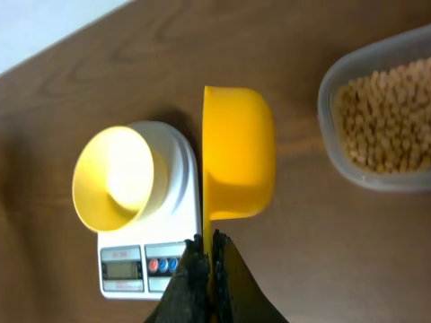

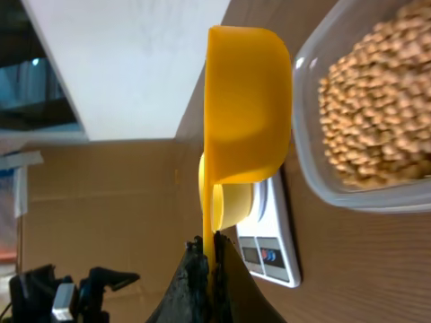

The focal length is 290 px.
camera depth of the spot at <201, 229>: 84.8 cm
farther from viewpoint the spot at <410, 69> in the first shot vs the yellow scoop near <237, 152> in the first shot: the spot at <410, 69> in the first shot
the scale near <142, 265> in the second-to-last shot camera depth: 35.1 cm
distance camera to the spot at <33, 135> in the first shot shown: 54.5 cm
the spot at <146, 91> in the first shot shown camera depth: 44.0 cm
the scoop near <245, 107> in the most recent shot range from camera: 9.7 cm
